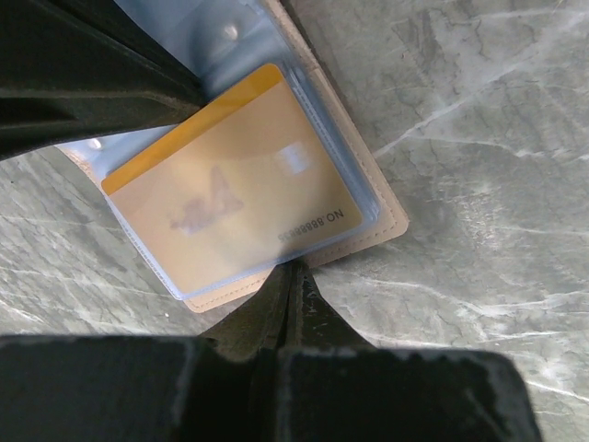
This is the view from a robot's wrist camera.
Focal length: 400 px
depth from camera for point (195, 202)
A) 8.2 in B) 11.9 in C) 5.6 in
C)
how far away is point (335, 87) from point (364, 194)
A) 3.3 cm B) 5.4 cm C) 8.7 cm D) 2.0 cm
A)
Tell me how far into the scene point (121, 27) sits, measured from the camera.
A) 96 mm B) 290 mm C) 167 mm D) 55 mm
A)
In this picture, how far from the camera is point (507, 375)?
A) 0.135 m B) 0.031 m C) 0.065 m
B)
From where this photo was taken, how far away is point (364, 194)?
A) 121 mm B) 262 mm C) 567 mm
A)
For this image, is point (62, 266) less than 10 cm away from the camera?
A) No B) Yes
A)
